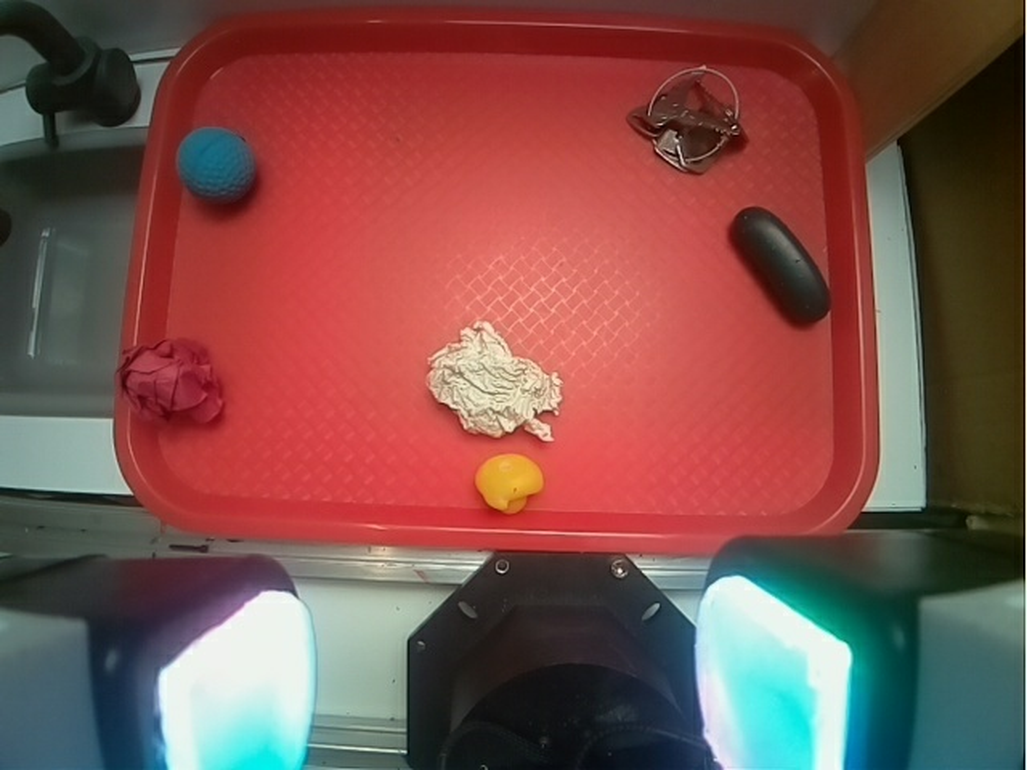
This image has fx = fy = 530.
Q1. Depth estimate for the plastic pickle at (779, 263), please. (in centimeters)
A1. 27.3

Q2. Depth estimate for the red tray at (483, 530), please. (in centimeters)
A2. 27.5

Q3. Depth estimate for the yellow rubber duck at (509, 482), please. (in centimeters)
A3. 26.1

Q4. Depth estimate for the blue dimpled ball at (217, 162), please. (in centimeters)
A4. 27.7

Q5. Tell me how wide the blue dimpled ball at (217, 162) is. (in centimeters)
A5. 4.1

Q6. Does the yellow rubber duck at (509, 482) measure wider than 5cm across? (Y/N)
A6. N.

